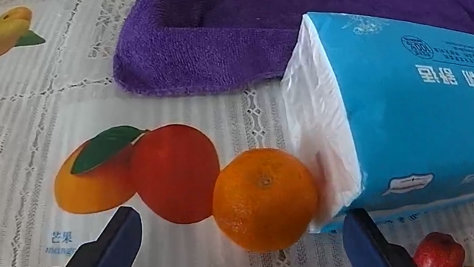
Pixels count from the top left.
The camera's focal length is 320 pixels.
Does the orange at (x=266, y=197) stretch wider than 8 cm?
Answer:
No.
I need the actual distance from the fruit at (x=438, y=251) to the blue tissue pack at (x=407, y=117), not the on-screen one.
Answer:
6.4 cm.
